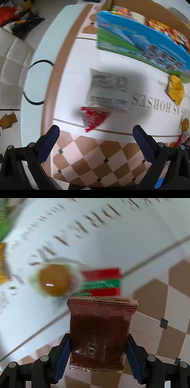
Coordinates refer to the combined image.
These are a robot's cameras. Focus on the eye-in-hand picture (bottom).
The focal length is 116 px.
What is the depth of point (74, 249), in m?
0.135
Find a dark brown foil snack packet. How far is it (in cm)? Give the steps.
Pixel: (99, 334)
Opposite edges: (70, 333), (127, 334)
Size in pixels = sqrt((127 - 70)^2 + (334 - 333)^2) = 57 px
Physical size ≈ 5.3 cm
Distance from the camera = focal length * physical size / size in pixels = 116 * 5.3 / 57 = 10.8 cm
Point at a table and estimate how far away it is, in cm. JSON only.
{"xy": [182, 284], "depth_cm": 12.9}
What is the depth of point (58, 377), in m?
0.065
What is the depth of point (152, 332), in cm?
15.0
